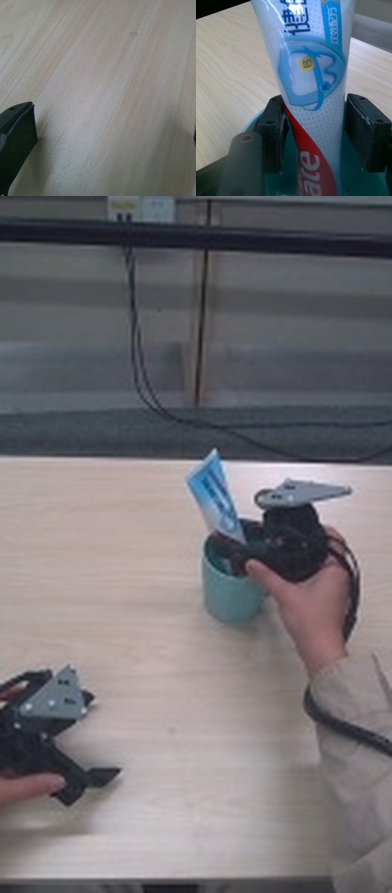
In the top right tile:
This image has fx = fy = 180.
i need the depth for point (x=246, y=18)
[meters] around 0.448 meters
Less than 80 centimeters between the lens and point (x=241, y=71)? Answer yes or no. yes
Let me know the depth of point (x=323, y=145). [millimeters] around 69 millimeters
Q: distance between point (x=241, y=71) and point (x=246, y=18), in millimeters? around 212 millimeters
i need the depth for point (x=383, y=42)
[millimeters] around 1431 millimeters
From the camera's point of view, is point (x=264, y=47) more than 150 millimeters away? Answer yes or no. yes
